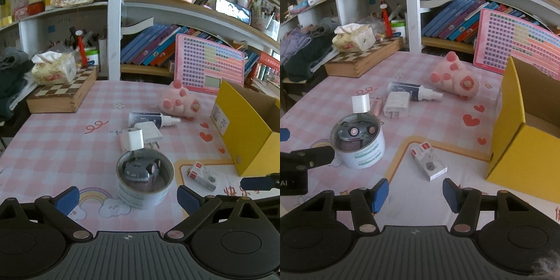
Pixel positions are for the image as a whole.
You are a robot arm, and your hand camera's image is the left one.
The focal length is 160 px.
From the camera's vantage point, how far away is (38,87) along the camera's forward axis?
0.40 m

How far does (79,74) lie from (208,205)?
52.3 cm

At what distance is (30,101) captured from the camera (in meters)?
0.35

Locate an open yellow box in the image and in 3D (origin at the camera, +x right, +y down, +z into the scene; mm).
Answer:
(251, 133), at (209, -14, 249)

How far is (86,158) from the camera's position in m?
0.28

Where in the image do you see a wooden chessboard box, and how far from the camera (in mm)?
(62, 94), 358 mm

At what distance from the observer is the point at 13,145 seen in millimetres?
281

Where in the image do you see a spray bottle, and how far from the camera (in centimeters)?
(152, 119), 33.8 centimeters

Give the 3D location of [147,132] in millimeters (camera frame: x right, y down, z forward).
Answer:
(15, -15, 306)

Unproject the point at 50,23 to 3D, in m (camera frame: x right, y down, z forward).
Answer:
(-0.454, -0.631, 0.591)

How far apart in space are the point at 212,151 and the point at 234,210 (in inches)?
10.67

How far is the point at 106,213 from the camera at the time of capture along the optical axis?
206mm

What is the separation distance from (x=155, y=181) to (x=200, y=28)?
0.78 metres

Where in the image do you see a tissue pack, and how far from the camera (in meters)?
[54,68], 0.362 meters

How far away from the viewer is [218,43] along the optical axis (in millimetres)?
500

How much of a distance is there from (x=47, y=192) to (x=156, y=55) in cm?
59.2

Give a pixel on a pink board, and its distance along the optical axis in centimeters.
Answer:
(210,65), 52.7 centimeters

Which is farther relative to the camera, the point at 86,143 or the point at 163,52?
the point at 163,52

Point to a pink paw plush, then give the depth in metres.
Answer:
(180, 103), 0.363 metres

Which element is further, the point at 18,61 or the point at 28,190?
the point at 18,61

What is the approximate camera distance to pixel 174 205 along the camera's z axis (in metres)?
0.22

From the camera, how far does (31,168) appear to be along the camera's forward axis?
0.801 ft

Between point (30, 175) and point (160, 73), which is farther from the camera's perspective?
point (160, 73)
